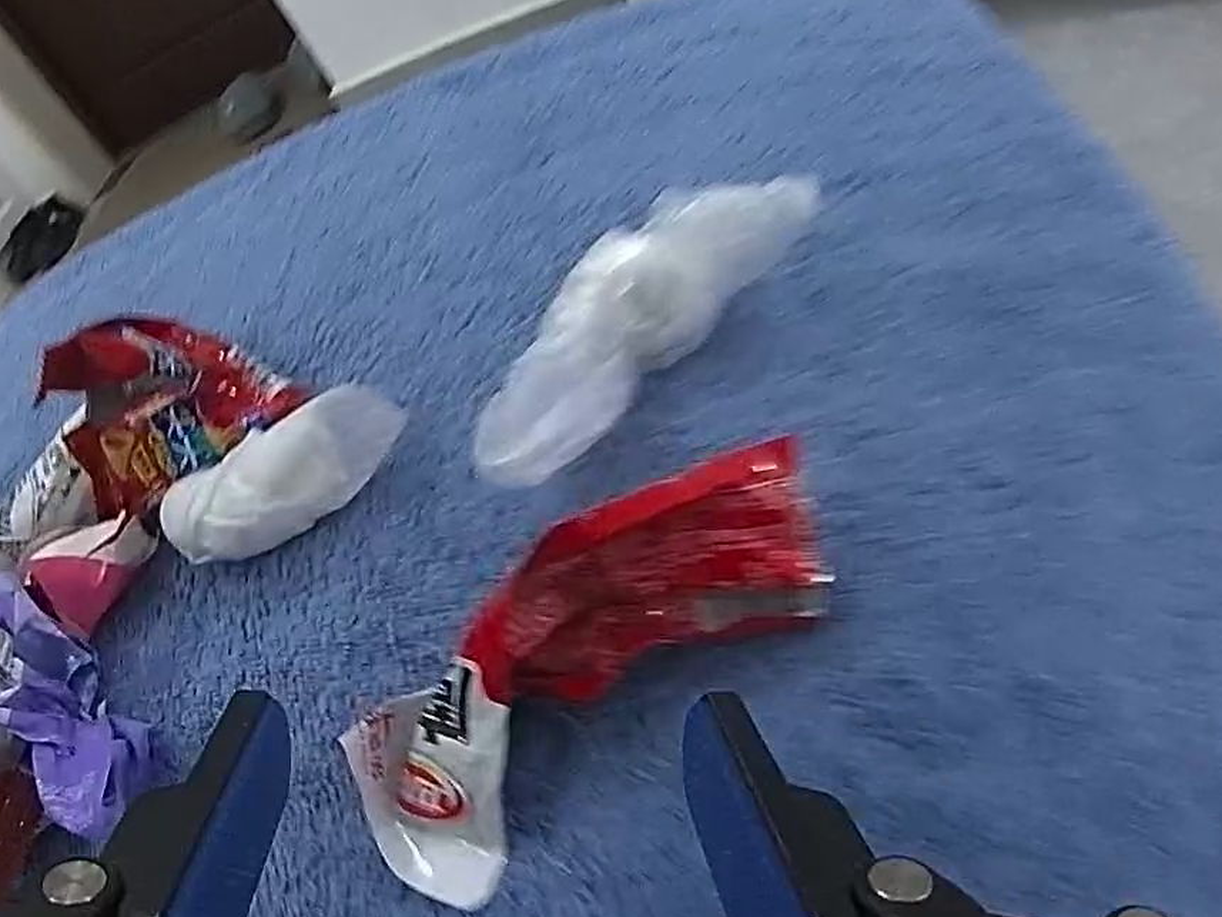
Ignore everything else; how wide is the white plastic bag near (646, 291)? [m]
0.033 m
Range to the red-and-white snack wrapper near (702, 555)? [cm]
Looks like 15.1 cm.
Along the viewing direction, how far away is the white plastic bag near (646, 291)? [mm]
Approximately 194 mm.
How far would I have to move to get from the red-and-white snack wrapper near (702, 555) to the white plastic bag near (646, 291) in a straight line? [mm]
Just about 71 mm.
